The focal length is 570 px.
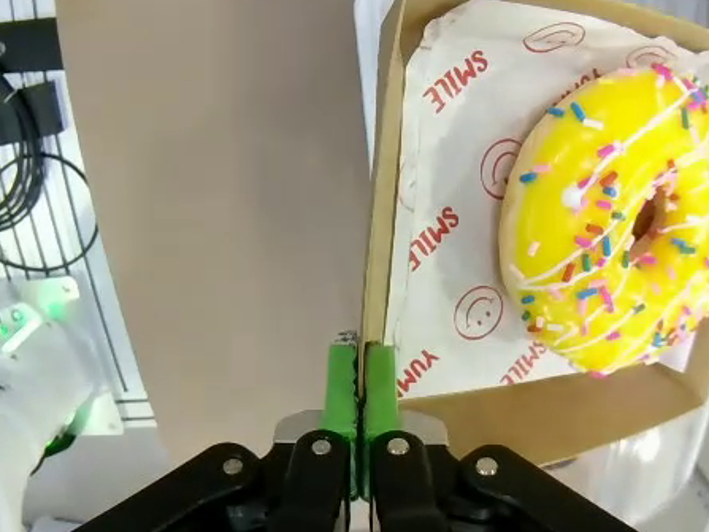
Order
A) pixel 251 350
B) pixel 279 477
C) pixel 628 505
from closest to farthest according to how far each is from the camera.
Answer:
pixel 279 477 → pixel 628 505 → pixel 251 350

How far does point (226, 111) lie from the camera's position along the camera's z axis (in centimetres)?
44.0

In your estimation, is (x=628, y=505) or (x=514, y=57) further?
(x=628, y=505)

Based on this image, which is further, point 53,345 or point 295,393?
point 53,345

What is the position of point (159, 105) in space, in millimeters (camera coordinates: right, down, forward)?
(-157, -129, 435)

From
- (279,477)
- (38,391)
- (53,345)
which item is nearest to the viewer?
(279,477)

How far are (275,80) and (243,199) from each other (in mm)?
102

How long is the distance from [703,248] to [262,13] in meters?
0.360

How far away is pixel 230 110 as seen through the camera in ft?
1.443

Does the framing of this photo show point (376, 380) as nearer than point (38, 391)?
Yes

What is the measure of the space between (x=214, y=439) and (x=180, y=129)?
31.4cm

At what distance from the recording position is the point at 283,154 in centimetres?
45.6

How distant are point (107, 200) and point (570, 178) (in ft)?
1.370

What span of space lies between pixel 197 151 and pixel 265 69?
8.7 cm

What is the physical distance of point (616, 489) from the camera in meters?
0.385

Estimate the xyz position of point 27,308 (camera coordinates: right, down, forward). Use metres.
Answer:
(-0.404, 0.056, 0.636)

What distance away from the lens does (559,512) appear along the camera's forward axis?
0.294ft

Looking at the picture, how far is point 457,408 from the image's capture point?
8.59 inches

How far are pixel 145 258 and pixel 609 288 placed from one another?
416 millimetres

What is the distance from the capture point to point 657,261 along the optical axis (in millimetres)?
171

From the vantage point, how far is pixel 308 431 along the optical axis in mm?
118

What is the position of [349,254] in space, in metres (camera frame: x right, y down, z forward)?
(-0.004, -0.009, 0.492)

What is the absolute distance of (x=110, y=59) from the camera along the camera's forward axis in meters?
0.418
